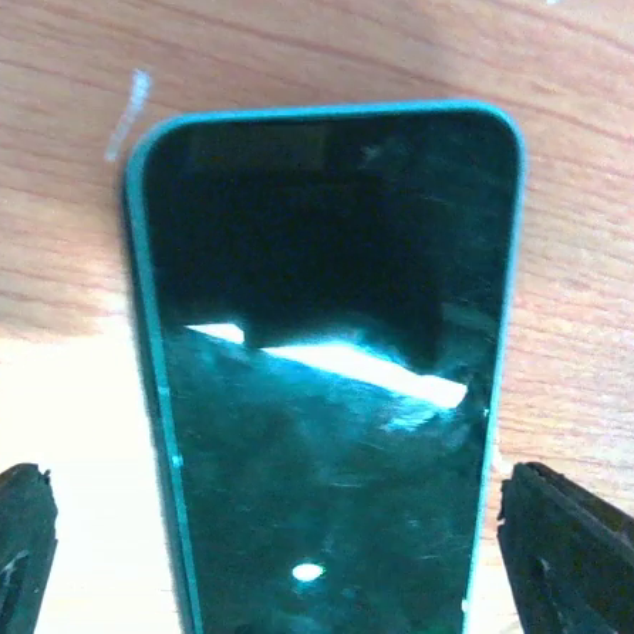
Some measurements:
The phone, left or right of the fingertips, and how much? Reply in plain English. The left/right displacement of the phone relative to the tool tip is 0.009m right.
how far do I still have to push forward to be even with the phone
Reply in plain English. Along the tool axis, the phone sits beyond the tool tip by 0.028m.
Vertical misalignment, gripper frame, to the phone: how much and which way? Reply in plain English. In the gripper frame, the vertical correction needed to align with the phone is 0.034m up.
